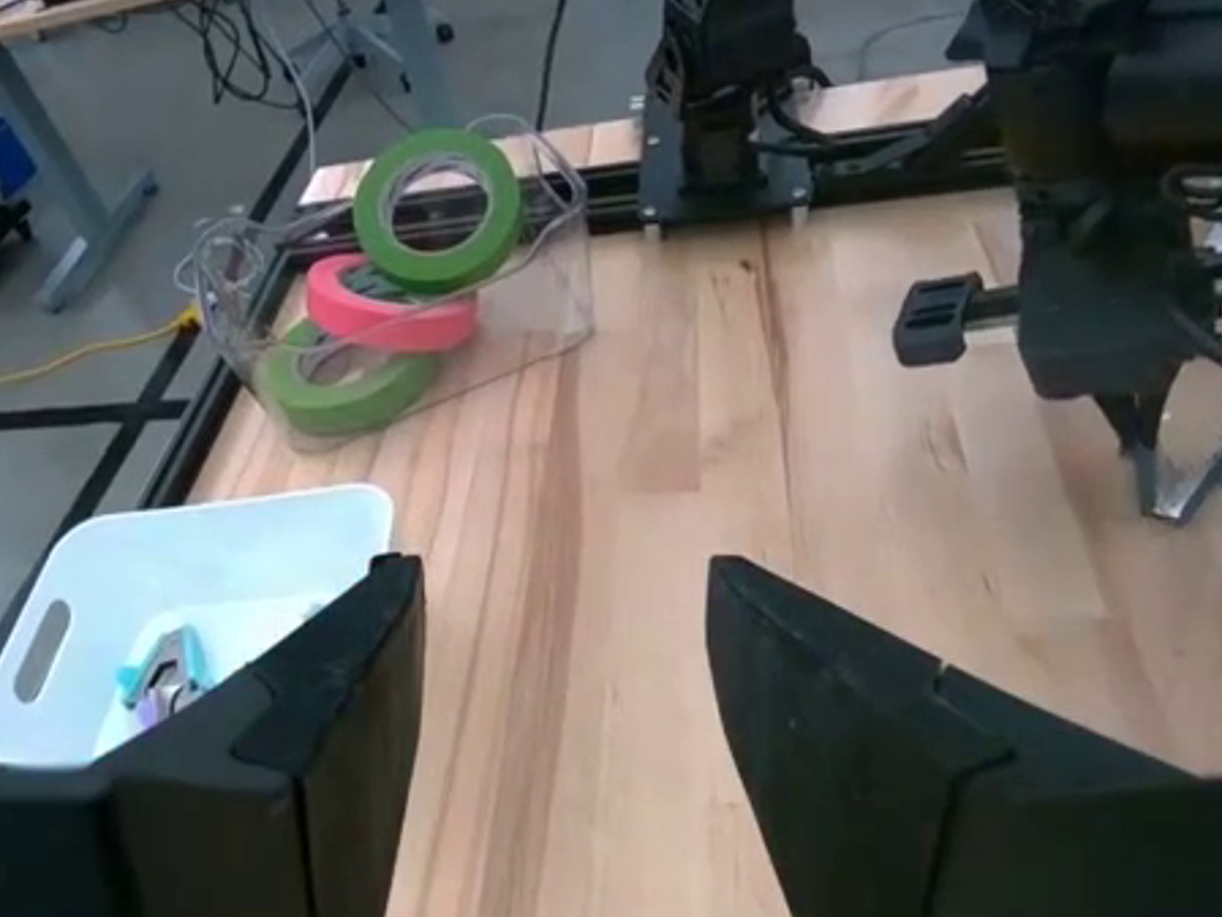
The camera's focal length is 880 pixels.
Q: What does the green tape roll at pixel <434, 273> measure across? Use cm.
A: The physical width of the green tape roll at pixel <434, 273> comes out to 11.7 cm.
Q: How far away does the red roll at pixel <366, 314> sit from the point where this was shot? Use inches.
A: The z-distance from the camera to the red roll at pixel <366, 314> is 22.9 in.
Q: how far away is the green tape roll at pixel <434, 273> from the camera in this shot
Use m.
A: The camera sees the green tape roll at pixel <434, 273> at a depth of 0.603 m.
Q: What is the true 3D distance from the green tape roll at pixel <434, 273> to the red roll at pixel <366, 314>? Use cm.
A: A straight line from the green tape roll at pixel <434, 273> to the red roll at pixel <366, 314> would be 5.7 cm long.
